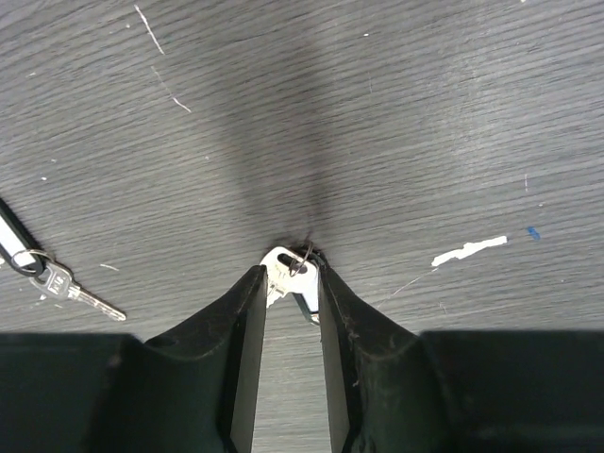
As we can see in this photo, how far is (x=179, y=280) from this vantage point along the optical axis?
0.605 ft

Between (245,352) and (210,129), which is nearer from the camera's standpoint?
(245,352)

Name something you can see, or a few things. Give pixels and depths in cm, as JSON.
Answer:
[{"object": "white-faced tagged key", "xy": [284, 265], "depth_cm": 16.8}]

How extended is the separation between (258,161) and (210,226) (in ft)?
0.126

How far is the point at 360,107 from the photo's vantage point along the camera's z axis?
0.134 meters

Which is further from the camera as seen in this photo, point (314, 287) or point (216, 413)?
point (314, 287)

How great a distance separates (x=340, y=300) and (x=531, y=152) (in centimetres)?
9.3

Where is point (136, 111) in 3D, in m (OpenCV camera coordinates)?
(-0.063, -0.047, 0.144)

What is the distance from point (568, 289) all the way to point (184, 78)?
181 mm

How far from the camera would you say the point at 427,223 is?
0.153 metres

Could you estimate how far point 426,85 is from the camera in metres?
0.127

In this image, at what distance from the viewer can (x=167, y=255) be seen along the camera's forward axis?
0.582 ft

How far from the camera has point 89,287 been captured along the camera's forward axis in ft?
0.638

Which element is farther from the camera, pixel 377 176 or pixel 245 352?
pixel 377 176

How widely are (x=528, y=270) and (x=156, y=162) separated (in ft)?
0.541

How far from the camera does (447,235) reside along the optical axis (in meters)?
0.154

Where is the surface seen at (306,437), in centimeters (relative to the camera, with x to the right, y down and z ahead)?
(0.6, 13.3, 23.7)

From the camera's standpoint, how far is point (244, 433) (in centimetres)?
8.9
